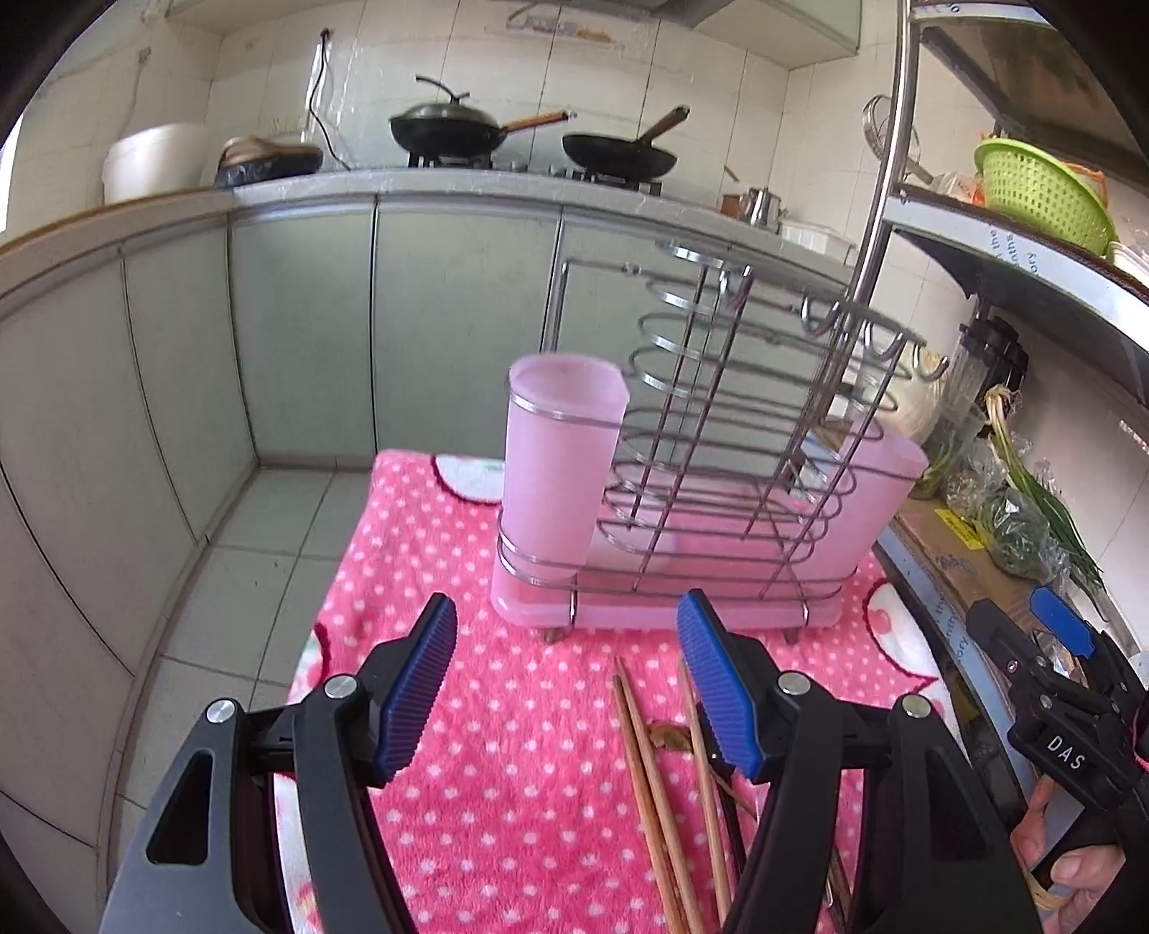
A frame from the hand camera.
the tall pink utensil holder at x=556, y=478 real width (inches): 2.1
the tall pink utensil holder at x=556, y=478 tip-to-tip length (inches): 5.4
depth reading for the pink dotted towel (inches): 7.0
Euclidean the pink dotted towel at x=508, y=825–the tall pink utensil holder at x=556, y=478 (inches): 7.3
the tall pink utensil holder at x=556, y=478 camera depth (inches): 8.8
